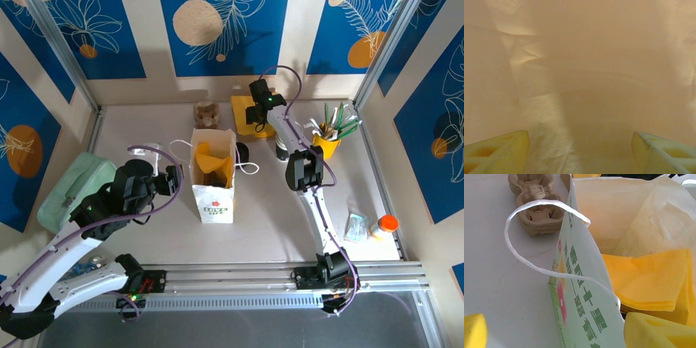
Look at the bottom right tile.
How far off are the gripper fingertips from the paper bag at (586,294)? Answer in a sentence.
Measured at the fingertips, my distance to the paper bag at (586,294) is 108 mm.
